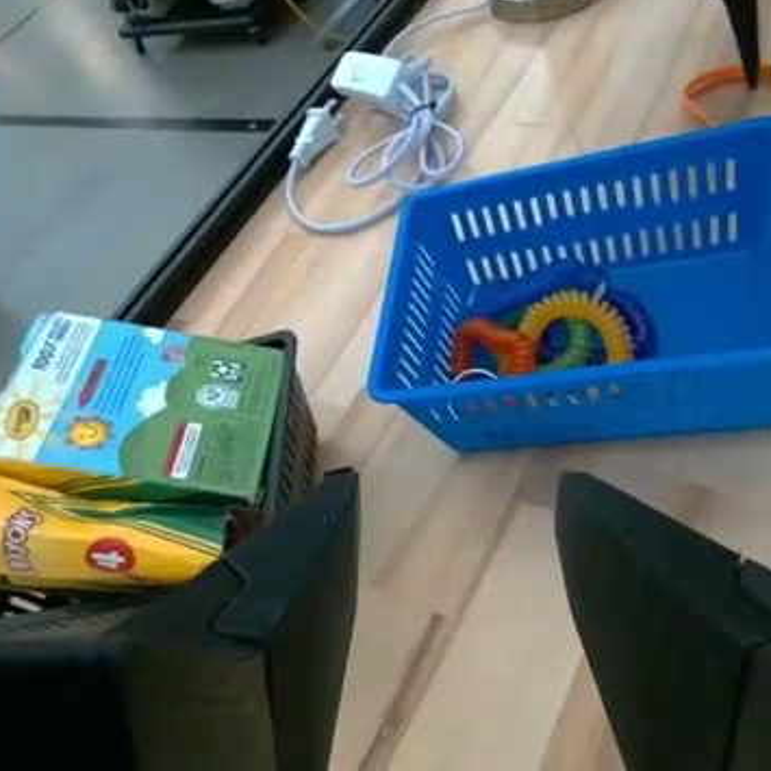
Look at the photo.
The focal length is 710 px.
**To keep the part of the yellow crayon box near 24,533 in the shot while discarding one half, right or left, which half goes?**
Right.

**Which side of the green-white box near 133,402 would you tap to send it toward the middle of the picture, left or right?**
Left.

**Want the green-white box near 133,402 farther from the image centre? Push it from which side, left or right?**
Right.

